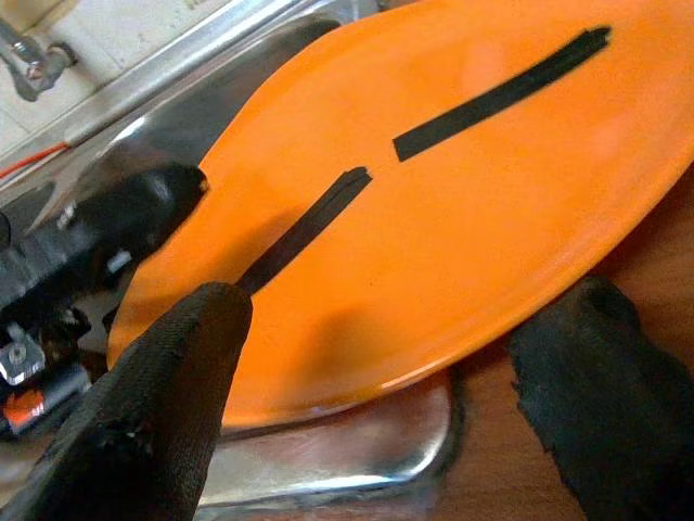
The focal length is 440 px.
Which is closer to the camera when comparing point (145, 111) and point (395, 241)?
point (395, 241)

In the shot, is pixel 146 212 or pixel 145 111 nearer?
pixel 146 212

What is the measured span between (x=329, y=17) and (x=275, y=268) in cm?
29.2

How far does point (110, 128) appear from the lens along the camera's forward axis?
521 mm

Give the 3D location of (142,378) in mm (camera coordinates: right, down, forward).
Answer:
(-31, 19, 66)

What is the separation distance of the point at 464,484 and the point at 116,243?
131 mm

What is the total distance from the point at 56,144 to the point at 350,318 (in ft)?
2.004

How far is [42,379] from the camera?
149 mm

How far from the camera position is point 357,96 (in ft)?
0.695

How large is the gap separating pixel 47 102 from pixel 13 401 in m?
0.568

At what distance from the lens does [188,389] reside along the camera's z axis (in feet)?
0.234

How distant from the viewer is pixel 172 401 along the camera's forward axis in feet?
0.217

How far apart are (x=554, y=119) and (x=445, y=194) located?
4.0cm

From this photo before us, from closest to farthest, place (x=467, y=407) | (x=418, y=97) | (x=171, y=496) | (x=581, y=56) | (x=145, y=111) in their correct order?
1. (x=171, y=496)
2. (x=467, y=407)
3. (x=581, y=56)
4. (x=418, y=97)
5. (x=145, y=111)

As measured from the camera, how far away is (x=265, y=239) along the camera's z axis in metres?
0.188

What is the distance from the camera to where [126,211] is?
14.7 centimetres

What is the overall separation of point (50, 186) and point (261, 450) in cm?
53.9

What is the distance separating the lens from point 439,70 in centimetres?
18.4

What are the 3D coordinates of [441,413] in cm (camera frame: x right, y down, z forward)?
(2.4, 4.0, 11.1)

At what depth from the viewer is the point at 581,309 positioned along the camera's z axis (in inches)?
3.22

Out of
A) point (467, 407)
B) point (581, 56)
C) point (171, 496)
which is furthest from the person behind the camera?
point (581, 56)

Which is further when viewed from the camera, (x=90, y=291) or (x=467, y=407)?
(x=90, y=291)

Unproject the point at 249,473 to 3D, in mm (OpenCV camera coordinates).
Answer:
(-30, 67, 134)
